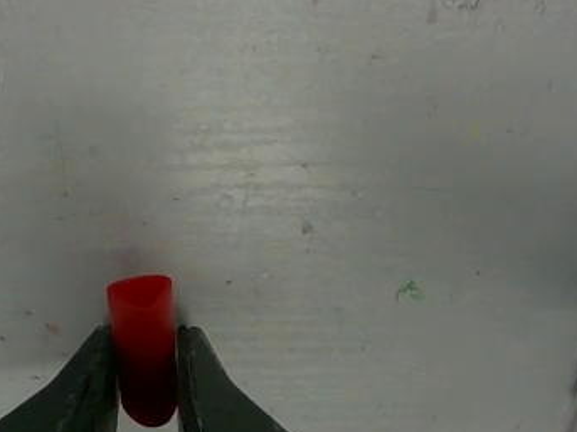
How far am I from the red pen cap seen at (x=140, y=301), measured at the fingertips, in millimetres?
Around 27 millimetres.
